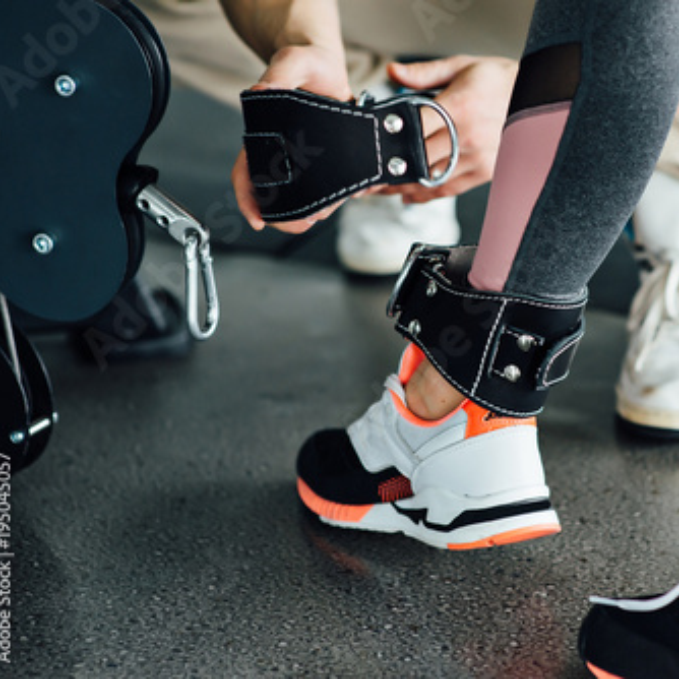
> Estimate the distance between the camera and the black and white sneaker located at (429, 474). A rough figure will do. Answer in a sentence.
Its depth is about 1.3 m.
